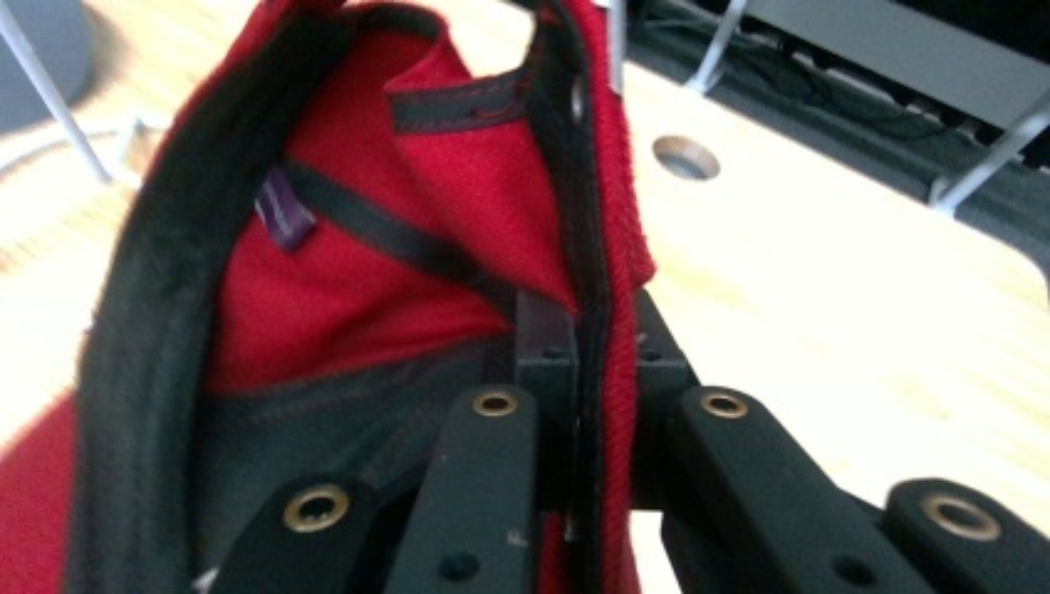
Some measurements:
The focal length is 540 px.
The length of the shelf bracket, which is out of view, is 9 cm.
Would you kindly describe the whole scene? A red fabric item with black trim, which looks like a bag or pouch, is open in front of the camera, with a small purple tag inside it. Black gripper fingers with brass-coloured rings reach in from the bottom and grip its edge. Behind it are a light wooden surface with a round hole, some light-coloured metal rods, and a dark area at the upper right.
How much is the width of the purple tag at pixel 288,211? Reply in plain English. Something like 0.014 m.
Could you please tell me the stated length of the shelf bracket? It is 9 cm.
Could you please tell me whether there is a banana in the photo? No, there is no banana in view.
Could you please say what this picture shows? It shows a black robot gripper holding the edge of an open red fabric item with black trim, above a light wooden surface.
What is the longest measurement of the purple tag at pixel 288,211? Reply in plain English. Estimated 0.021 m.
